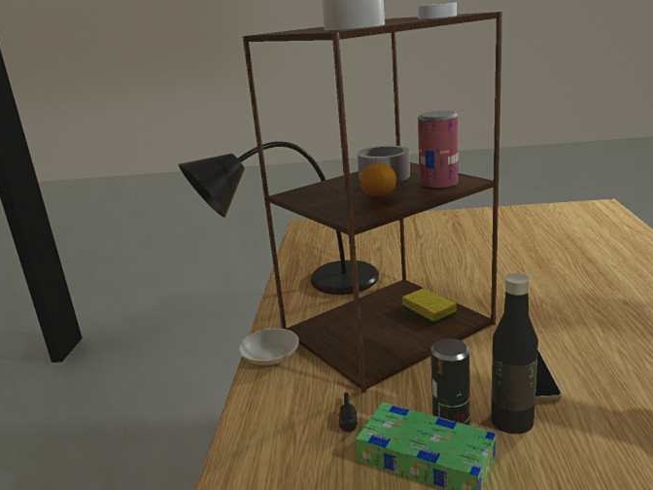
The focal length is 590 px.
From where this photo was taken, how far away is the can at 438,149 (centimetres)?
96.8 cm.
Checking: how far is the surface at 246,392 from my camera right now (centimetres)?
98.4 cm.
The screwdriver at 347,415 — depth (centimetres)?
86.6 cm.
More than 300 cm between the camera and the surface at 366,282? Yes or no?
No.
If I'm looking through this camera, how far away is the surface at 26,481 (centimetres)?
189.5 cm.
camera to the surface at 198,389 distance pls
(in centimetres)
228.4 cm.
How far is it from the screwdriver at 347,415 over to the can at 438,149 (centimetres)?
44.9 cm.
